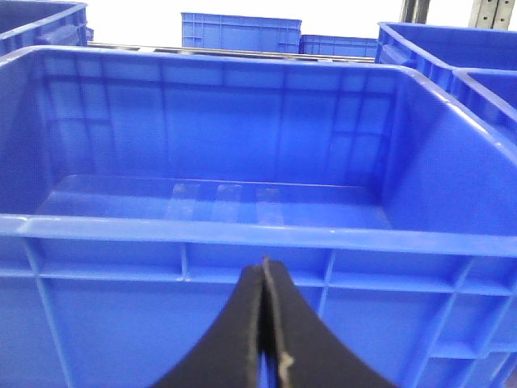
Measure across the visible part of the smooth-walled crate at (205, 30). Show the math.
Real size ≈ 34.5 cm
Edges: (182, 29), (300, 37)
Apparent size = √((300 − 182)² + (37 − 29)²) = 118 px
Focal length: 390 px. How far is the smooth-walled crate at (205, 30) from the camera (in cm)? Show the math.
Distance from the camera = focal length × real size ÷ apparent size = 390 × 34.5 ÷ 118 = 114.0 cm
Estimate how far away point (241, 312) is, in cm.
8.6
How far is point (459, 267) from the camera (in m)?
0.183
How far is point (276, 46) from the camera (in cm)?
117.5
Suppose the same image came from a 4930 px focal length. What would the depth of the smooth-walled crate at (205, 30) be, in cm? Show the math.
Distance from the camera = focal length × real size ÷ apparent size = 4930 × 34.5 ÷ 118 = 1441.4 cm
